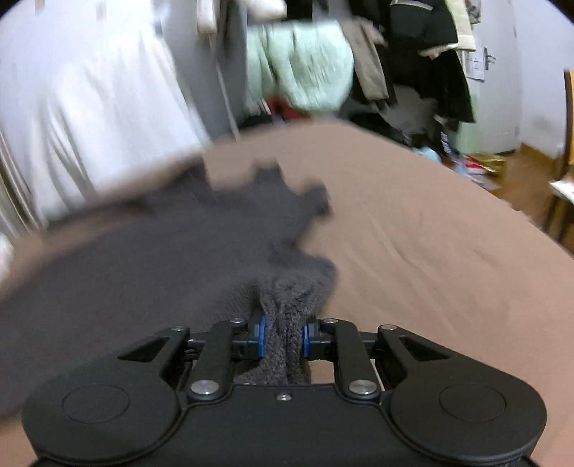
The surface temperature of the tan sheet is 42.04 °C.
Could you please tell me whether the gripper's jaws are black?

Yes, the gripper's jaws are black.

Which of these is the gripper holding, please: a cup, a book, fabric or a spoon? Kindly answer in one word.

Fabric

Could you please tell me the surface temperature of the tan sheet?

The surface temperature of the tan sheet is 42.04 °C.

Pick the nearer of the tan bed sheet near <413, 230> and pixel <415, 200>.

the tan bed sheet near <413, 230>

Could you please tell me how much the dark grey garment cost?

Sorry, I can't tell.

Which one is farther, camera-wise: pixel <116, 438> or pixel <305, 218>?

pixel <305, 218>

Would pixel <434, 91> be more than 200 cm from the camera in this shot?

nope

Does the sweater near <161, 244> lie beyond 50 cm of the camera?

nope

